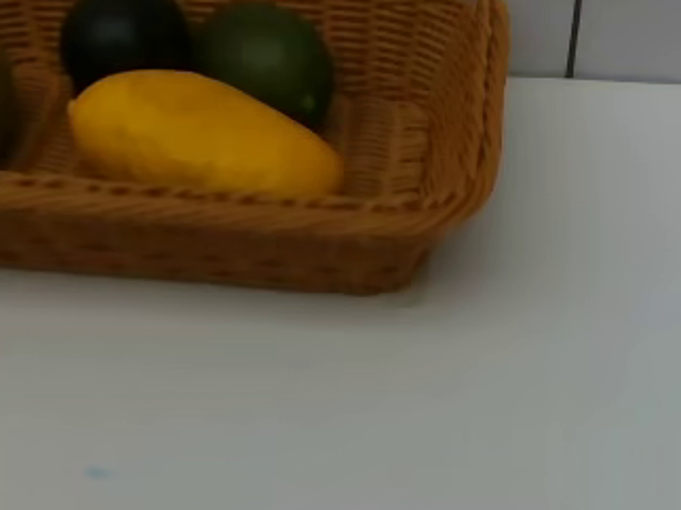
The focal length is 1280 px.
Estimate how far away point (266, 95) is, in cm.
57.7
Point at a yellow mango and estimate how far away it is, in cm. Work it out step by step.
Position in the image: (180, 129)
Opposite edges: (69, 116), (329, 145)
Size in pixels = √((329 - 69)² + (145 - 116)²) = 262 px
Physical size ≈ 11.3 cm
Depth = focal length × physical size / size in pixels = 1280 × 11.3 / 262 = 55.2 cm
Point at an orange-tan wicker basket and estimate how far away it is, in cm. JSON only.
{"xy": [418, 36], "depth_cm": 64.6}
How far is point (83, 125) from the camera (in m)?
0.554
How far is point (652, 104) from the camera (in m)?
0.674
